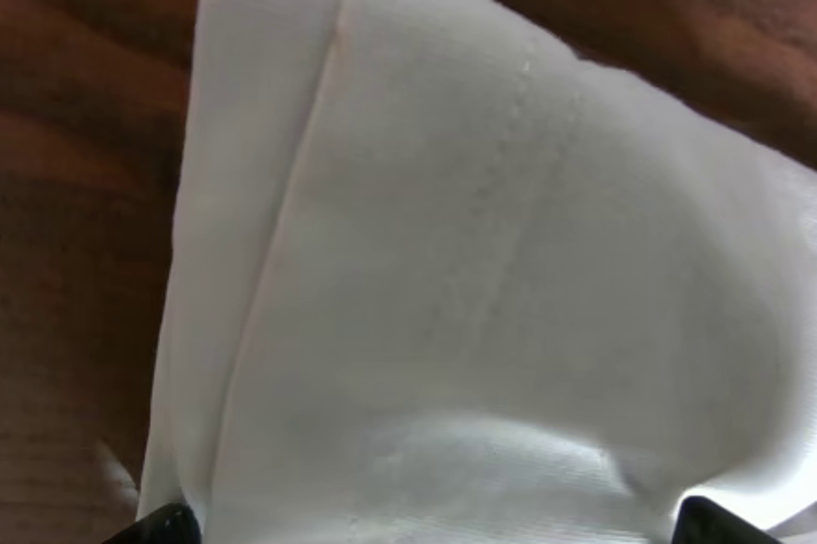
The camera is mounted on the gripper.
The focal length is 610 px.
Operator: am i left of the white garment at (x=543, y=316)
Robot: yes
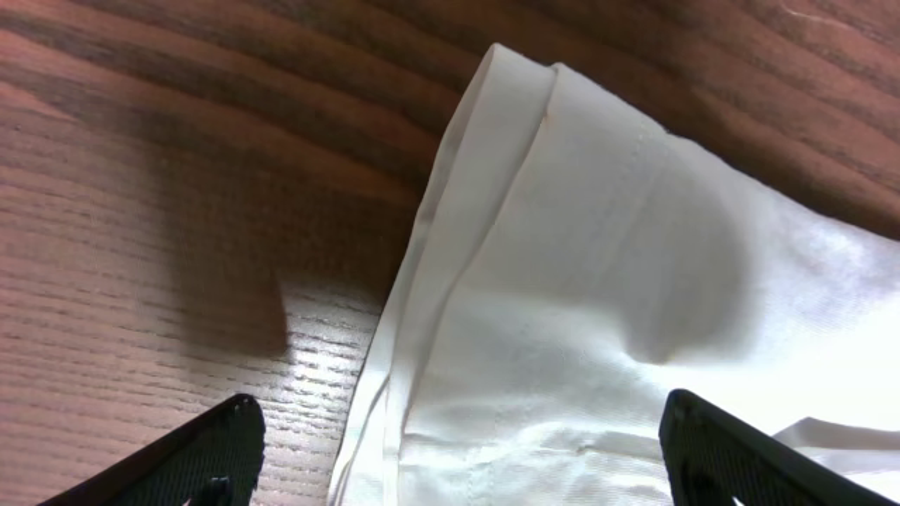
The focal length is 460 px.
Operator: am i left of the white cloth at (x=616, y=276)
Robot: yes
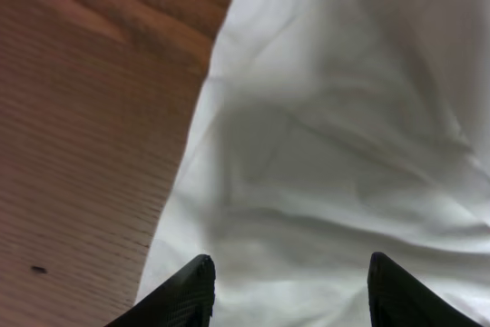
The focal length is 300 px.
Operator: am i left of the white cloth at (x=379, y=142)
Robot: yes
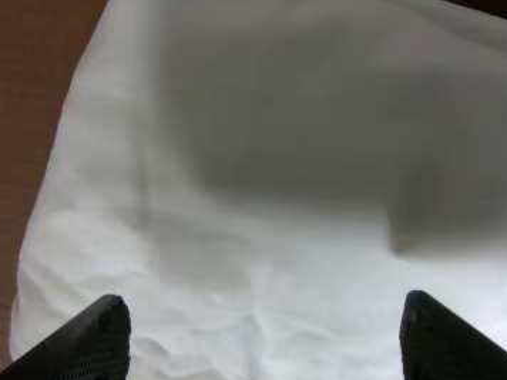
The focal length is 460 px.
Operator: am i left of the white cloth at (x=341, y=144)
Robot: yes
